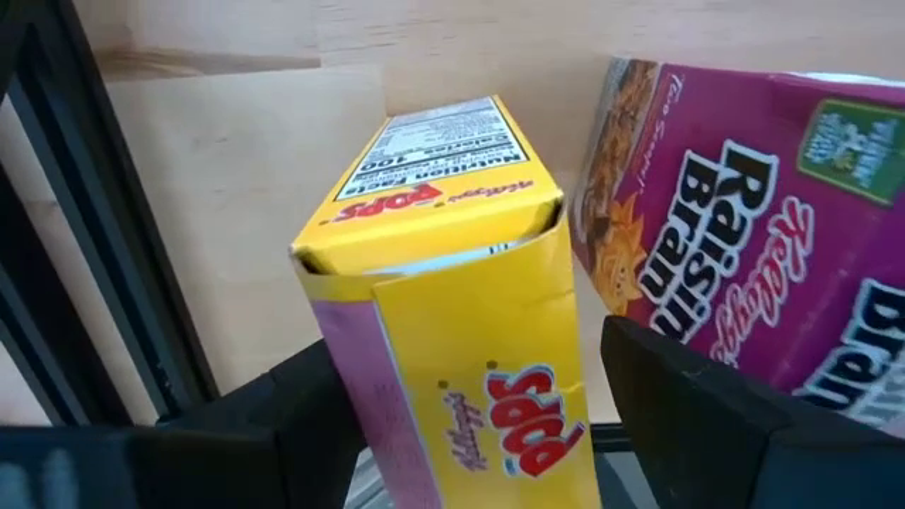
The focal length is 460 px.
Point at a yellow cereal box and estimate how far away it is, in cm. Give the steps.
Position in the image: (453, 296)
Edge pixels: (320, 328), (576, 298)
Size in the image = sqrt((576 - 320)^2 + (328 - 298)^2) = 258 px
Actual size: about 4.0 cm
Depth = focal length * actual size / size in the image = 460 * 4.0 / 258 = 7.1 cm
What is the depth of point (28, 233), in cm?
19.5
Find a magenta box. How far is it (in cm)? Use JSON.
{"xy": [748, 242], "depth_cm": 8.8}
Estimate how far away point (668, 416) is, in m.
0.080
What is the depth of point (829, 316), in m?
0.072
